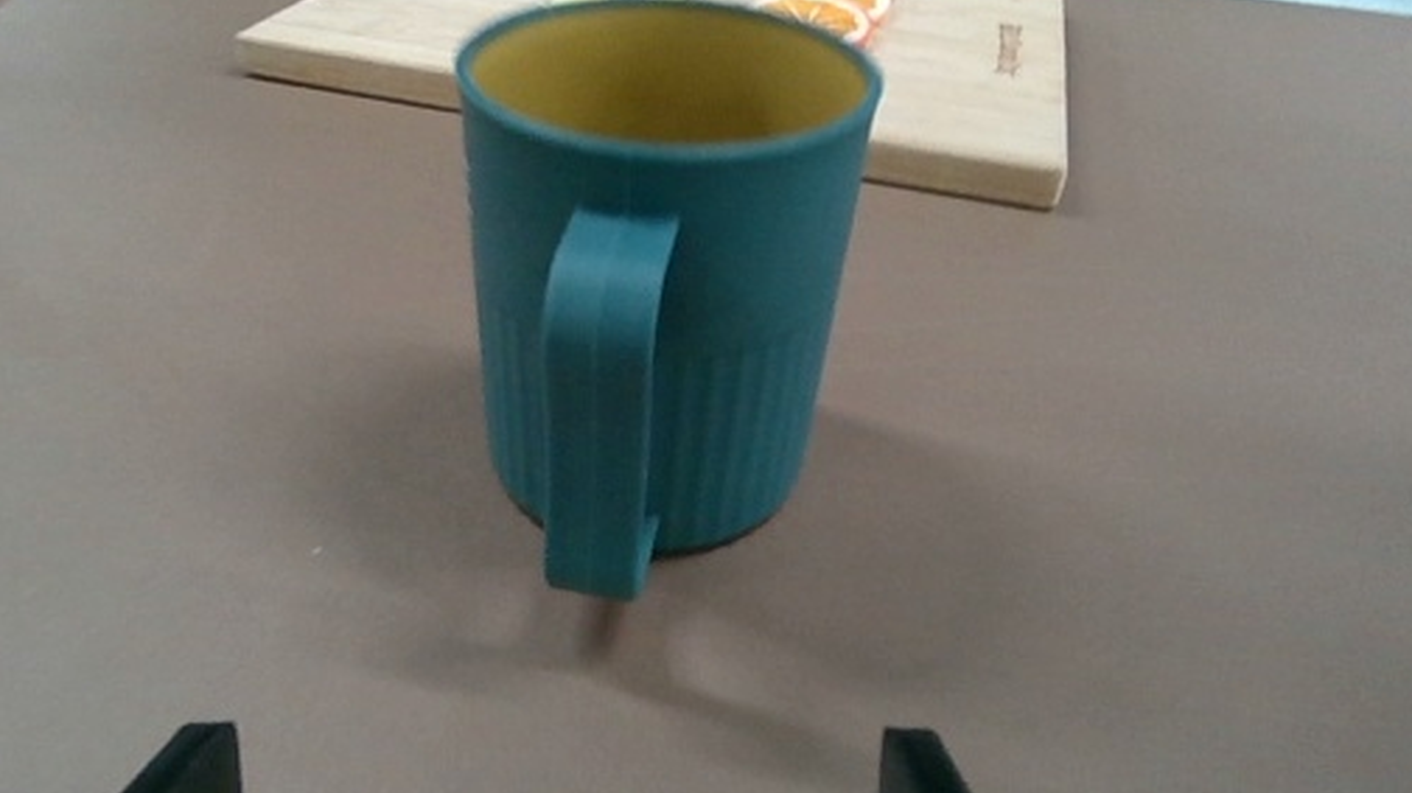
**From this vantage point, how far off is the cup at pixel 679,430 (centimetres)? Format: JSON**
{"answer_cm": 21.3}

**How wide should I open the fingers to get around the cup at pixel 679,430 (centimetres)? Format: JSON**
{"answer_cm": 7.1}

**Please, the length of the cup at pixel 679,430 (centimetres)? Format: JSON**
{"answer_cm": 11.8}

